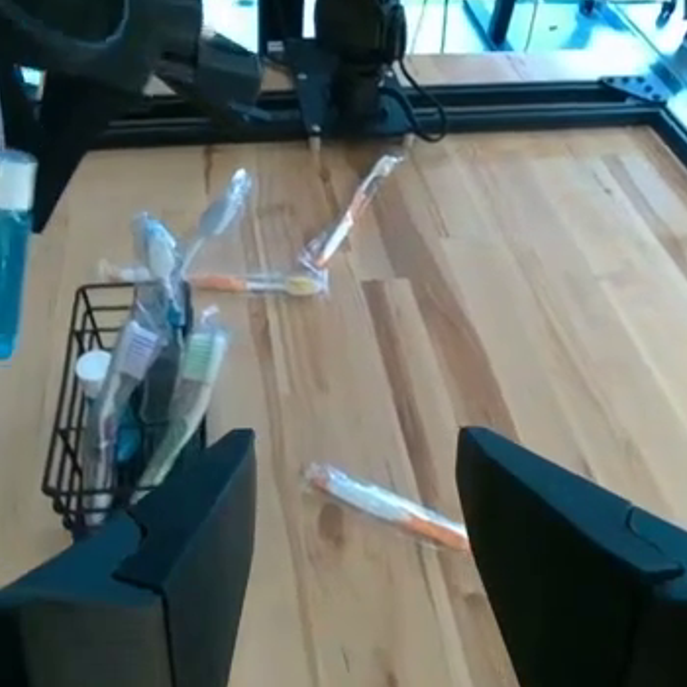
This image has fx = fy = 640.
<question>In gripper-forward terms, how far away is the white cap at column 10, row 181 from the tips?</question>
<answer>Around 167 mm forward.</answer>
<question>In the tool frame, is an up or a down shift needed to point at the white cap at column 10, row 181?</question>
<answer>It's up.</answer>
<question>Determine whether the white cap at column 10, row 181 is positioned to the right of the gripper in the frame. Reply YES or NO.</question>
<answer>NO</answer>
